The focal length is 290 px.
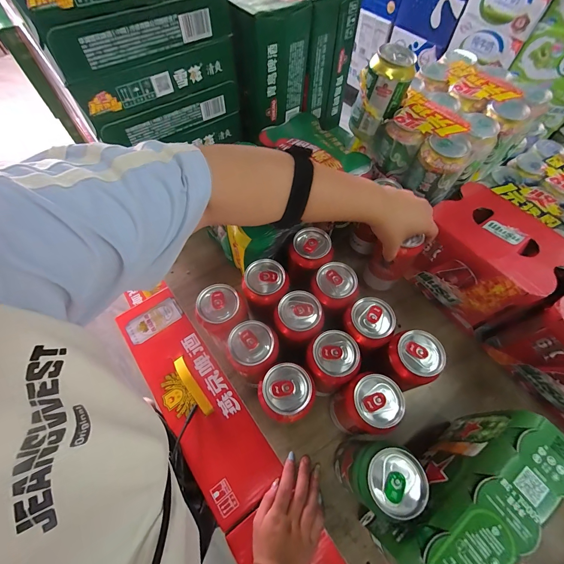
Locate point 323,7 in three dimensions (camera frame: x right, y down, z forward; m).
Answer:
(0.074, -0.493, 0.514)

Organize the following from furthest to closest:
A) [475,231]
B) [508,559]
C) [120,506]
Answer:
[475,231]
[508,559]
[120,506]

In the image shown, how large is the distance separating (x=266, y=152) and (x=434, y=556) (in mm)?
377

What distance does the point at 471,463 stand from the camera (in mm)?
294

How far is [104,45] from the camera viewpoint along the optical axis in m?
0.392

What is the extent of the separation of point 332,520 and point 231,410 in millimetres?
208

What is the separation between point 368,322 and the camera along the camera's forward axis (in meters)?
0.352

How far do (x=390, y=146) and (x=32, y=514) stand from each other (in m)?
0.524

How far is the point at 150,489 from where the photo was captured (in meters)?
0.218

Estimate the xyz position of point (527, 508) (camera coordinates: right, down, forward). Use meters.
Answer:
(0.215, 0.198, 0.252)

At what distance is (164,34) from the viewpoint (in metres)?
0.423

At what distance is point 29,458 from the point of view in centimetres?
15.9

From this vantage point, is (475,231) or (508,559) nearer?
(508,559)

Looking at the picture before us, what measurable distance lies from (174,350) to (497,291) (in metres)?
0.525

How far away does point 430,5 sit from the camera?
1.450 meters

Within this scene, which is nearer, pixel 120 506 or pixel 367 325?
pixel 120 506

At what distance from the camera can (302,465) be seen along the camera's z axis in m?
0.405

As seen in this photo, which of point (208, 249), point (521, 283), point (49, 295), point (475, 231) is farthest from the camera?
point (208, 249)

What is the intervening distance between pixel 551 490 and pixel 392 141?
1.442 feet

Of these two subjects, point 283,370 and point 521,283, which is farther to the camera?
point 521,283

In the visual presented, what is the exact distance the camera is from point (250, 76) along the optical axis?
577mm

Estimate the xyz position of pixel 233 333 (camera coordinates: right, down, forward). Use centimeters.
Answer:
(-5.8, 6.2, 34.4)

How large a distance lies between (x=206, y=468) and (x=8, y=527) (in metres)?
0.345
